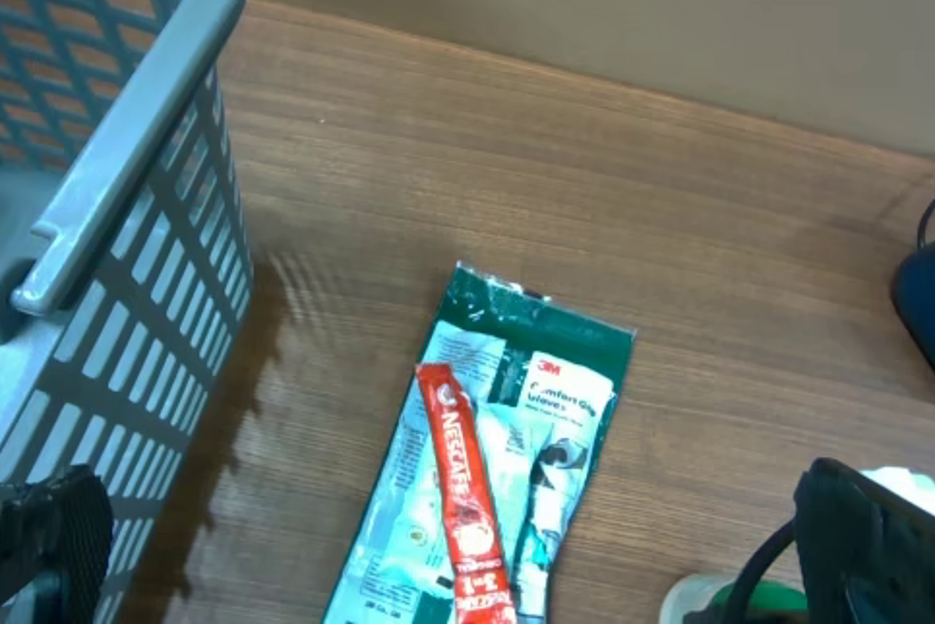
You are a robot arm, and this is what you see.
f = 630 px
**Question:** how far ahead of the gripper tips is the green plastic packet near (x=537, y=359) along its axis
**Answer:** Something like 29.2 centimeters.

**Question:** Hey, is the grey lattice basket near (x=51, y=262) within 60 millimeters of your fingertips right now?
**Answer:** no

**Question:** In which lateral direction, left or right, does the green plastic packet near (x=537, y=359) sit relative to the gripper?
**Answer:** Hmm, right.

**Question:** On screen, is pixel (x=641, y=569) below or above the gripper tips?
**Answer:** In the picture, pixel (x=641, y=569) is below the gripper tips.

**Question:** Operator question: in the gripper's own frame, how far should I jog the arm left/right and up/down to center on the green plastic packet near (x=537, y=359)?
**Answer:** It's 4.6 centimeters to the right and 16.9 centimeters down.

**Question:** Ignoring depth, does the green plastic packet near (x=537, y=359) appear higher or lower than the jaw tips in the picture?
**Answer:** In the picture, the green plastic packet near (x=537, y=359) appears higher than the jaw tips.

